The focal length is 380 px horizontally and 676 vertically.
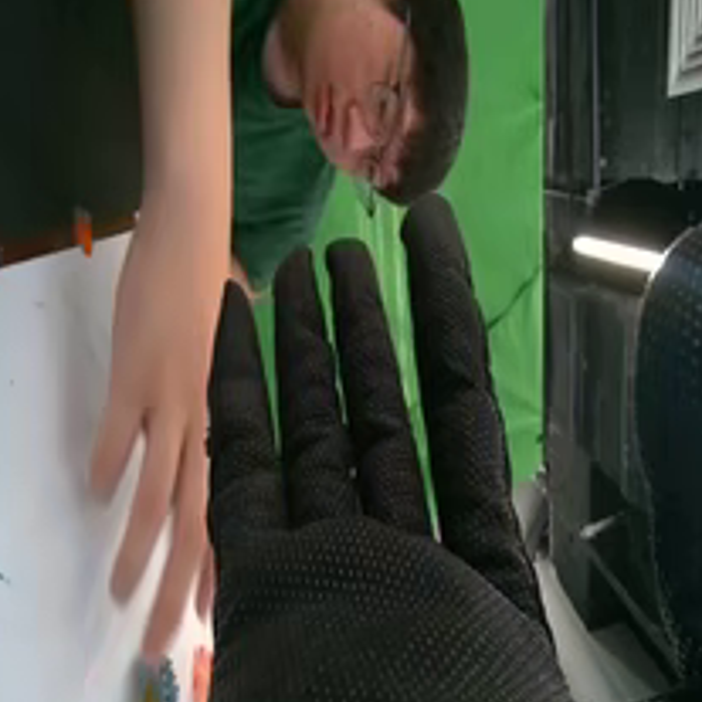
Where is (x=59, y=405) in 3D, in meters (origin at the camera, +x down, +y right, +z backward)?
(0.017, -0.165, -0.218)

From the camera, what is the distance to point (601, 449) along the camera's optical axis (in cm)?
279.7

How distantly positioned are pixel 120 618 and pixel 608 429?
3.190 metres

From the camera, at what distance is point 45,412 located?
20.8cm

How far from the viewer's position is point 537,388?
165.9cm

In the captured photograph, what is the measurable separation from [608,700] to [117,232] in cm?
338.0

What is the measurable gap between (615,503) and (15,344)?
3.474 meters

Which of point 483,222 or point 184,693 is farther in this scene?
point 483,222

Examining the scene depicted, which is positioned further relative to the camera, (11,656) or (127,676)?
(127,676)

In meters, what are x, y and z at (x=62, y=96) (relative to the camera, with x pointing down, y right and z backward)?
(-0.091, -0.183, -0.245)

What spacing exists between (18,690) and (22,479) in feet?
0.177

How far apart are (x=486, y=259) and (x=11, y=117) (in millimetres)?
1529

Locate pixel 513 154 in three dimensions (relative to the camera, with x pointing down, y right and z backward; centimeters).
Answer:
(-43.9, 64.5, -149.7)

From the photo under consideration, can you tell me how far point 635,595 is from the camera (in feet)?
8.769

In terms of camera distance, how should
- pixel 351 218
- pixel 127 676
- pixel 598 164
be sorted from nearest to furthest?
pixel 127 676, pixel 351 218, pixel 598 164

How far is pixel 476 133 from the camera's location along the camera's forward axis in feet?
4.802

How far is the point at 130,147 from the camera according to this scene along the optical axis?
326 mm

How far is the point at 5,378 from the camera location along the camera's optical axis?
7.30 inches

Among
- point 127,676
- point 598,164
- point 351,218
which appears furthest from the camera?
point 598,164

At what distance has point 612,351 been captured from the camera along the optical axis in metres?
2.593

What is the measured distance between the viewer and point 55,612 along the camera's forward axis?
202 mm

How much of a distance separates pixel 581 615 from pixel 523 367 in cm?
242.0
